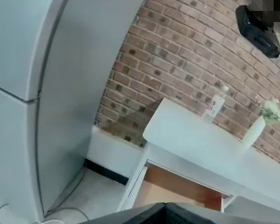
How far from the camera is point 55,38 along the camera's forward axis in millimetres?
313

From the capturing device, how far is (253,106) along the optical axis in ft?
2.327

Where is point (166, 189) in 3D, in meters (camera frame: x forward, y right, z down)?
(0.419, 0.087, 0.265)

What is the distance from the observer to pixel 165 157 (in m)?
0.325

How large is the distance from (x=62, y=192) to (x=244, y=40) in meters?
1.436

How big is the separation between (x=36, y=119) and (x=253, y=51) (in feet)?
3.473

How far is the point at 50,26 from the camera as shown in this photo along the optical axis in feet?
0.910

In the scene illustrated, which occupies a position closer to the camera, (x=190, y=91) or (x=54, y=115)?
(x=54, y=115)

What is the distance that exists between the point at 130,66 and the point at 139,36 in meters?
0.174

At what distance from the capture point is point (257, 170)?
1.255ft

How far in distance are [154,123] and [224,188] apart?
266 mm

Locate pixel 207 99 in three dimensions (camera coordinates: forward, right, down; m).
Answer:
(0.767, 0.394, -0.086)

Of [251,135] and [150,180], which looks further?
[251,135]

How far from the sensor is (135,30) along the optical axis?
2.496ft

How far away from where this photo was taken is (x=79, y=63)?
470mm

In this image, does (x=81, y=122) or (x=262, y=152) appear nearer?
(x=81, y=122)

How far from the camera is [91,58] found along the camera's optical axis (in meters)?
0.535
